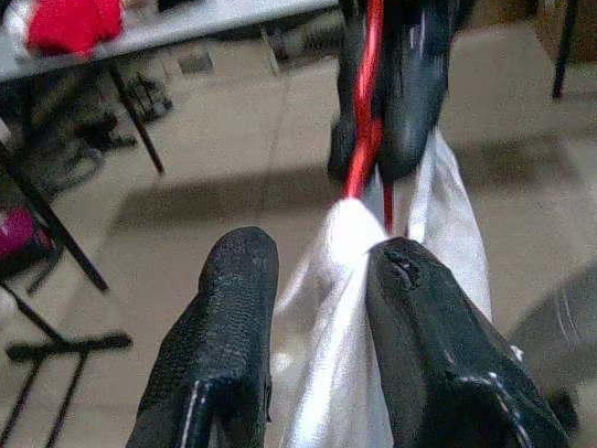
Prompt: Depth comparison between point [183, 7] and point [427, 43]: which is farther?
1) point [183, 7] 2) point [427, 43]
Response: 1

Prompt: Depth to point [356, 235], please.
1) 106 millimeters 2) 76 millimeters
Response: 1

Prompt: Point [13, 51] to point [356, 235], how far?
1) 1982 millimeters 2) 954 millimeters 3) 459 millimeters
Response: 2

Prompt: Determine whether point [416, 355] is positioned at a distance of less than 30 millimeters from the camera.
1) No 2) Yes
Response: 1

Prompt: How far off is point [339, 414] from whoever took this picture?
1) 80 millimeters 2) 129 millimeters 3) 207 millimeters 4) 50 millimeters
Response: 1

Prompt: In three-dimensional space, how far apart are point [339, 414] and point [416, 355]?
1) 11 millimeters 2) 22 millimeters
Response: 2

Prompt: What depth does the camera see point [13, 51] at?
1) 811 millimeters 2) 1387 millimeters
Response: 1

